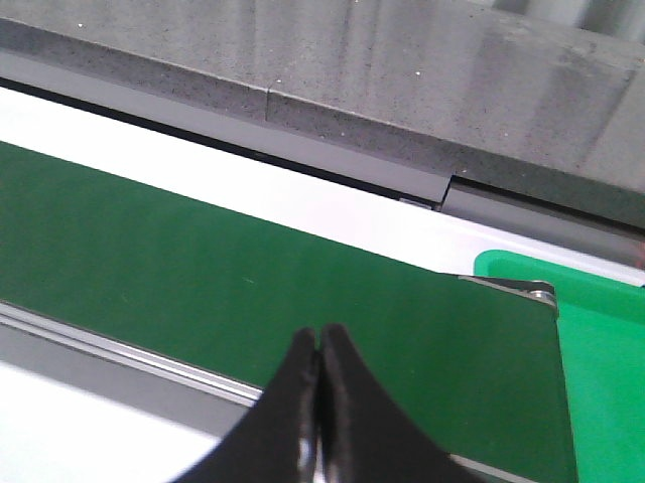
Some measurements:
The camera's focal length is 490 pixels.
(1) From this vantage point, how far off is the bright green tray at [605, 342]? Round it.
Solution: 46 centimeters from the camera.
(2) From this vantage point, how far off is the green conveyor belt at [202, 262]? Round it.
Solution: 37 centimeters from the camera.
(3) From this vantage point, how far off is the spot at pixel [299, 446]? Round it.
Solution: 7 centimeters from the camera.
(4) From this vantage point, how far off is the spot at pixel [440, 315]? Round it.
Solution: 36 centimeters from the camera.
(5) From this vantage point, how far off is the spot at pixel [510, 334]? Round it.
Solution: 36 centimeters from the camera.
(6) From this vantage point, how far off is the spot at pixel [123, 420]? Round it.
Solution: 33 centimeters from the camera.
